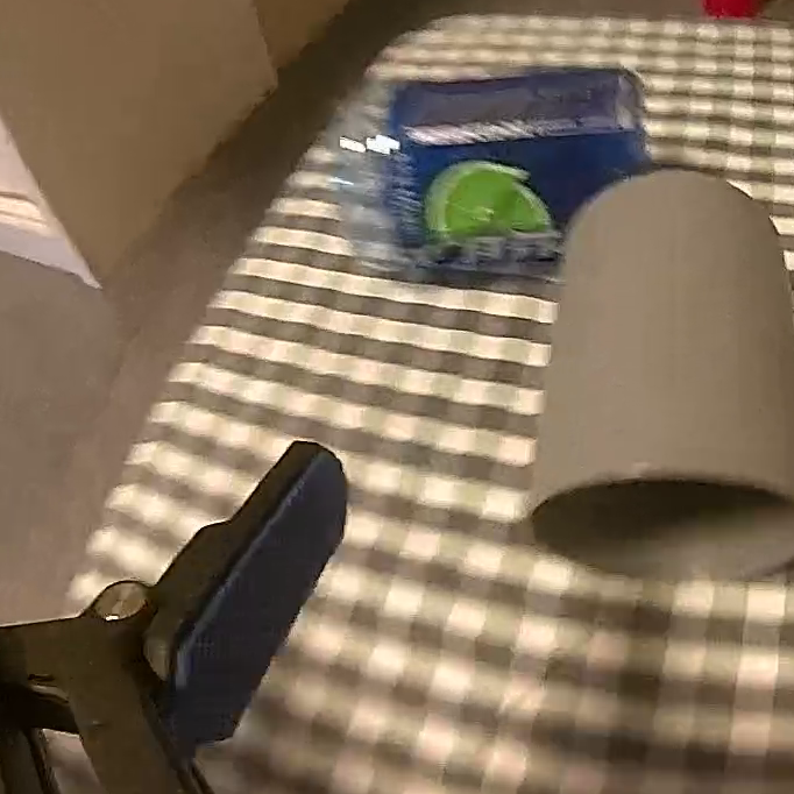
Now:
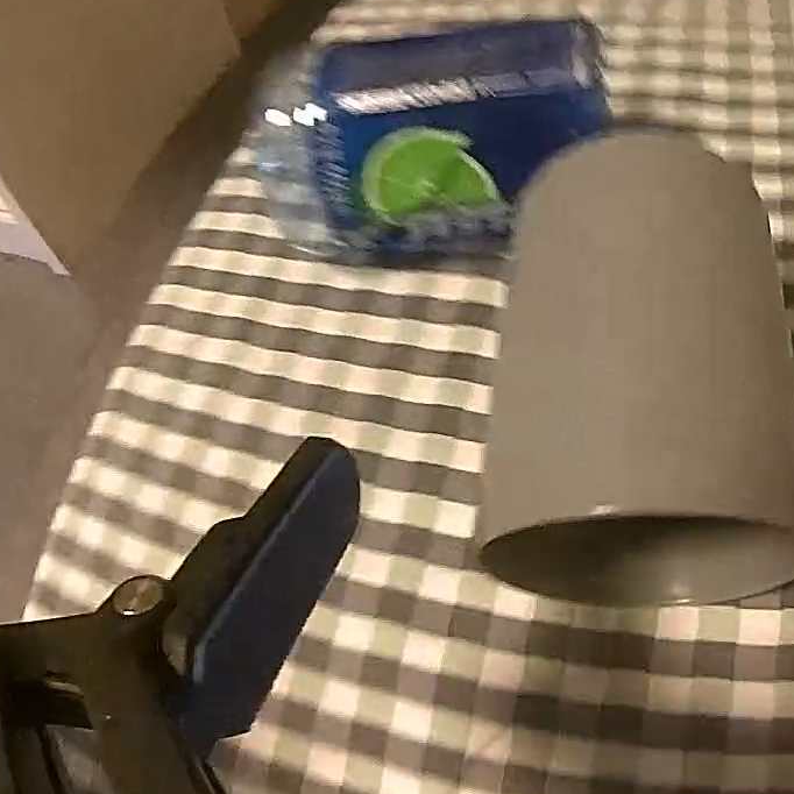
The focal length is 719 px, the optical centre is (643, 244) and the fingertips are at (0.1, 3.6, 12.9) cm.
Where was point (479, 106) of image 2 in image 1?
[535, 144]
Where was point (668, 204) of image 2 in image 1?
[697, 234]
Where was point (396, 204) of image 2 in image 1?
[458, 227]
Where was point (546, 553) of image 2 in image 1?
[581, 537]
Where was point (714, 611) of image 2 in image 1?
[726, 588]
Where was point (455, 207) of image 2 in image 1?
[511, 233]
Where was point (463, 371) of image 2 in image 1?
[511, 377]
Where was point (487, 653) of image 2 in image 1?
[524, 617]
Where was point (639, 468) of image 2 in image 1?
[666, 456]
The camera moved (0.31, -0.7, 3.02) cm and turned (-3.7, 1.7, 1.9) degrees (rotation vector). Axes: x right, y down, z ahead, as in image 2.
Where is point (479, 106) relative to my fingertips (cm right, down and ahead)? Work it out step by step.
Same point in image 1: (535, 144)
Lens distortion: too large to triangulate
Estimated depth ≈ 19.7 cm
Right of the camera ≈ -4.6 cm
Down from the camera ≈ -3.9 cm
Offset = (right, down, depth) - fingertips = (-4.6, -3.9, 19.7) - (0.1, 3.6, 12.9) = (-4.7, -7.5, 6.8) cm
Between the fingers? no
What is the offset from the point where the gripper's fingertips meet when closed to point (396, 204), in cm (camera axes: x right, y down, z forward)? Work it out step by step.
Same point in image 1: (458, 227)
Lens distortion: too large to triangulate
Estimated depth ≈ 20.4 cm
Right of the camera ≈ -7.3 cm
Down from the camera ≈ -1.2 cm
Offset = (right, down, depth) - fingertips = (-7.3, -1.2, 20.4) - (0.1, 3.6, 12.9) = (-7.4, -4.8, 7.5) cm
Between the fingers? no
